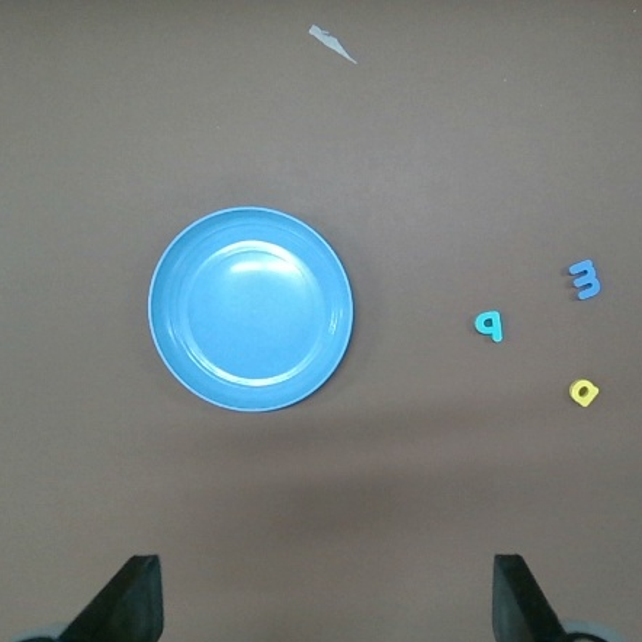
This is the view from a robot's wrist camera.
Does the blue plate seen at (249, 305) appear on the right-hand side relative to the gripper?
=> no
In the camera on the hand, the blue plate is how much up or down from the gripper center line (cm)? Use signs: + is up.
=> +8
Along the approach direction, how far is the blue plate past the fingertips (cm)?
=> 40
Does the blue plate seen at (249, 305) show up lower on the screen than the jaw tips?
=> no
